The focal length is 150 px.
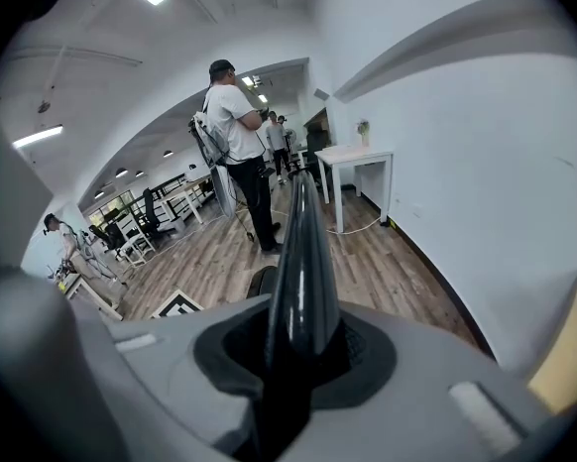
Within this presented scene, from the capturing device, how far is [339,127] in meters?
1.862

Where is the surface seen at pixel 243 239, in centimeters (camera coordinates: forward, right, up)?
(196.4, -60.2, -11.5)

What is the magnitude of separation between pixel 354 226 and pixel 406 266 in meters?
0.710

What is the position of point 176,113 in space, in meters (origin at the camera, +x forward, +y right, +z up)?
(4.159, -4.490, 4.510)

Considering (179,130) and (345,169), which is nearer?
(345,169)

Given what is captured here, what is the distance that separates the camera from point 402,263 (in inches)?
40.50

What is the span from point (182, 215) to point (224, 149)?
3.147 meters

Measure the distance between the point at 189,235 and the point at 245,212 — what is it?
113.7cm

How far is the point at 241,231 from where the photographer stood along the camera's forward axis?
2.153 m

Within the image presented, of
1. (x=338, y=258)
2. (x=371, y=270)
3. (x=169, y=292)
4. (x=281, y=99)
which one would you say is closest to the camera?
(x=371, y=270)

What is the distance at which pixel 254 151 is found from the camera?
3.621 feet

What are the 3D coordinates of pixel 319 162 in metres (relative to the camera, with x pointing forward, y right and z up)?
(1.862, 0.415, 0.930)

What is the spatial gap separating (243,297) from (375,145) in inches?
77.88

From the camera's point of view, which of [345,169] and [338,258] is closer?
[338,258]

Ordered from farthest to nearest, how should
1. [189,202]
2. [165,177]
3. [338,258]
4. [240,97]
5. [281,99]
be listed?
[165,177] > [281,99] > [189,202] > [338,258] > [240,97]

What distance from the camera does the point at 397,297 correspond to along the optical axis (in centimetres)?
83.6

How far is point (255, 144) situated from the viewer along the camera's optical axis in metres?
1.101

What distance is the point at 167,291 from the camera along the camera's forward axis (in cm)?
146.5

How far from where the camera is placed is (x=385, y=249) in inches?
47.09

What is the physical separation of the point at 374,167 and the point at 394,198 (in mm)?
467

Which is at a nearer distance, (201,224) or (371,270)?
(371,270)

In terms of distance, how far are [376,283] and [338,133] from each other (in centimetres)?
208.8

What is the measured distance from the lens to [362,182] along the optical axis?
75.16 inches
